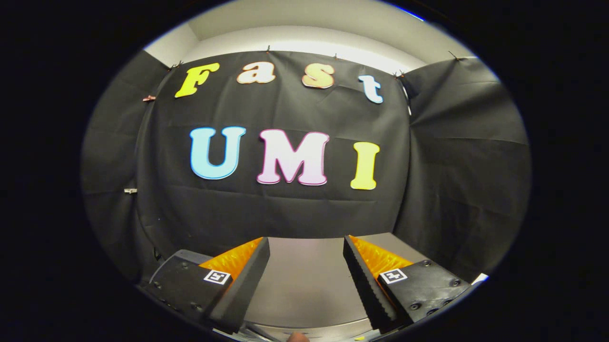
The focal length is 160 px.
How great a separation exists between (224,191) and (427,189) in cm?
115.4

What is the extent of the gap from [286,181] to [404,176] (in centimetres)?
73.4

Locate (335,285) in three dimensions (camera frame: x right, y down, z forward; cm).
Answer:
(4.8, 21.6, 20.4)

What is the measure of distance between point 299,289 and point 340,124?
2.791ft

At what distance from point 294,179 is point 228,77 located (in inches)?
32.77

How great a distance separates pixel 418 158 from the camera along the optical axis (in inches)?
32.02

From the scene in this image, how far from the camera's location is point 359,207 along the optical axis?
2.782 ft

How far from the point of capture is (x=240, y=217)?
738 millimetres

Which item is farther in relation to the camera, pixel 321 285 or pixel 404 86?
pixel 404 86

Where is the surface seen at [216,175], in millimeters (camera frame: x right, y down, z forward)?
(-469, -16, 706)

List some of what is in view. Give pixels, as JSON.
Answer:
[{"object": "pale ceiling", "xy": [304, 11]}]

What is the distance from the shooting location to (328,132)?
80.1 cm

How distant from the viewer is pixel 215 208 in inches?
27.82

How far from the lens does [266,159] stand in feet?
2.486

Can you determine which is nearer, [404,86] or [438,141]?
[438,141]

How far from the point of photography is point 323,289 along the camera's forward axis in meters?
0.195

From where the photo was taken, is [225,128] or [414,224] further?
[414,224]

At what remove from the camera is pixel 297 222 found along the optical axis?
2.612 ft
